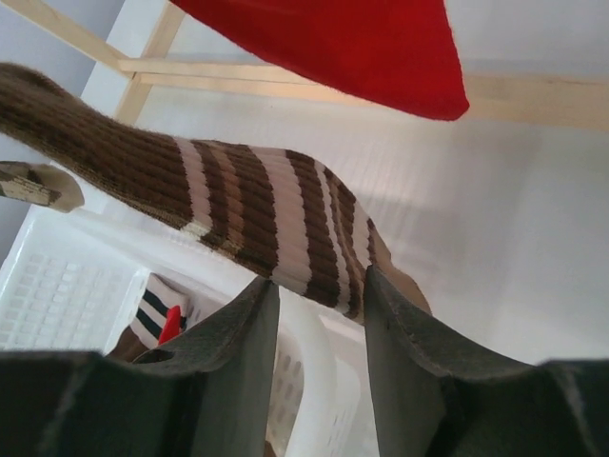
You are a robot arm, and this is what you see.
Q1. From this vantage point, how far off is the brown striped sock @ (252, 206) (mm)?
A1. 109

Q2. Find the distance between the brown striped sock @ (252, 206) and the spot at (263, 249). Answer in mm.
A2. 12

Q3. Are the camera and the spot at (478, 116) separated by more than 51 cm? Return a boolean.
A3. false

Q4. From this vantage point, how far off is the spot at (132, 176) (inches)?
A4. 3.5

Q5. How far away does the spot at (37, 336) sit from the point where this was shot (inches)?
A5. 15.1

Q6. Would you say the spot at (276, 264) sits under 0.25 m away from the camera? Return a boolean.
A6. true

